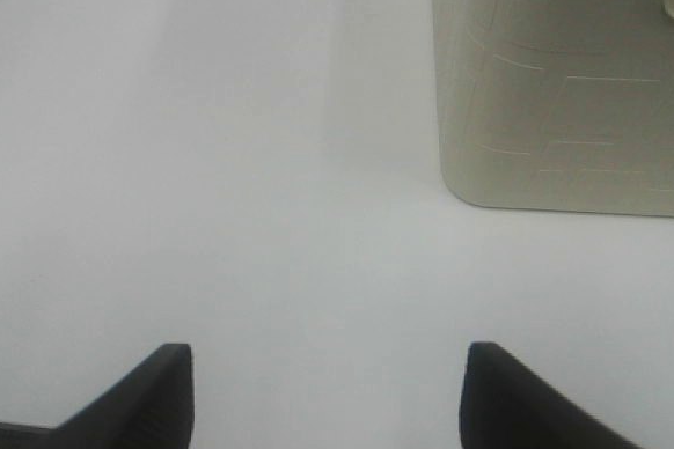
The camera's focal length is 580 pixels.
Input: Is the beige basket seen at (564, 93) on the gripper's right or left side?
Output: right
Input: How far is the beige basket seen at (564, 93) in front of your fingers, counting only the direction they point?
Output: 21.2 cm
